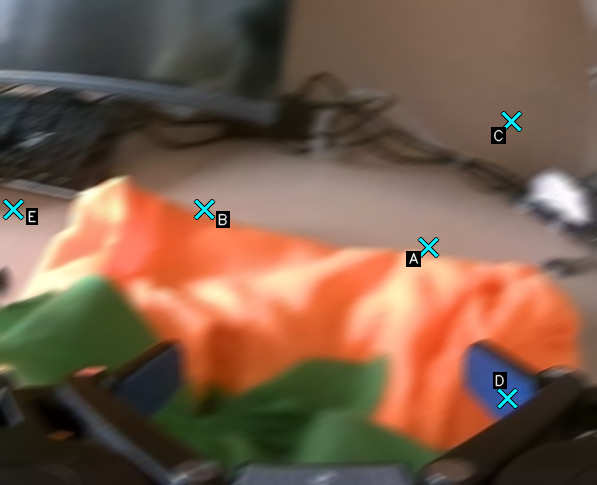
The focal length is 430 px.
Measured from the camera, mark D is 9 cm away.
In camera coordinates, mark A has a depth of 38 cm.
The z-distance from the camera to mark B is 39 cm.
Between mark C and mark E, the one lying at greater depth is mark C.
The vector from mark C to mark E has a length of 58 cm.
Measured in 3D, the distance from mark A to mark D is 29 cm.
